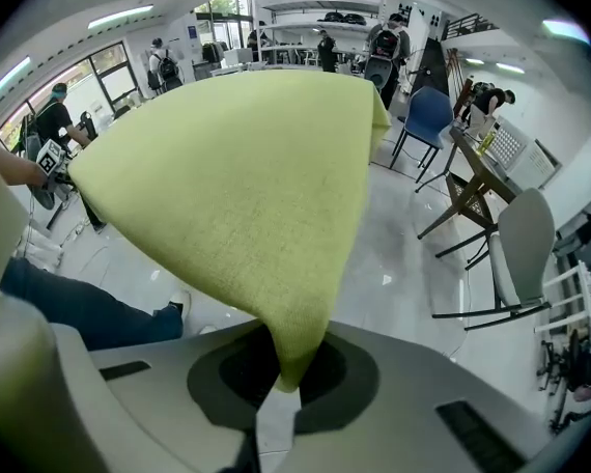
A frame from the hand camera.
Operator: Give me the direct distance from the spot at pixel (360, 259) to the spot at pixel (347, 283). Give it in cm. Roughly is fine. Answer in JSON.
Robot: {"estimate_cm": 20}
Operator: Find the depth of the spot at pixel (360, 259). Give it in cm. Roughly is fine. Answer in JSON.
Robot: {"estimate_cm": 108}
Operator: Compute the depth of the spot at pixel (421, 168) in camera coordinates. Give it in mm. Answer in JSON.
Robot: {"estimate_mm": 1706}
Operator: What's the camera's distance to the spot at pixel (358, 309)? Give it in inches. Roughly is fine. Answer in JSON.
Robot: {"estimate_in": 36}
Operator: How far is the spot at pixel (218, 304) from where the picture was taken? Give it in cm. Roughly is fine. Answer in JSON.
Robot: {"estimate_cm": 92}
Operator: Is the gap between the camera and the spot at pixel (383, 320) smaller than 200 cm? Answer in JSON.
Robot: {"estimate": true}
